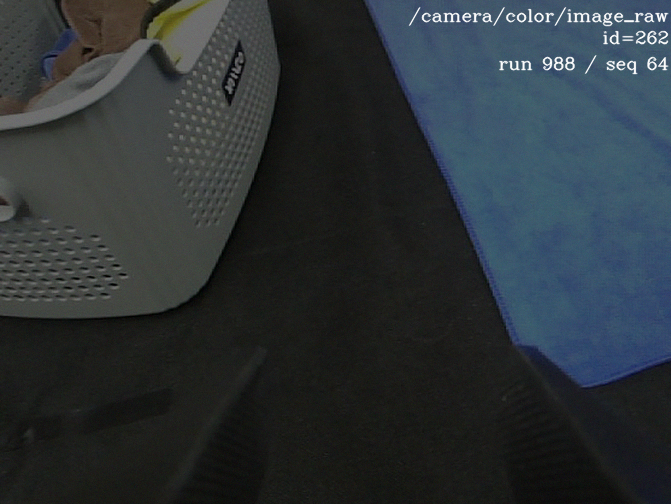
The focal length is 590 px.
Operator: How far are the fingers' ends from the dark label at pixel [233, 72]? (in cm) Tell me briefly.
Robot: Close to 38.6 cm.
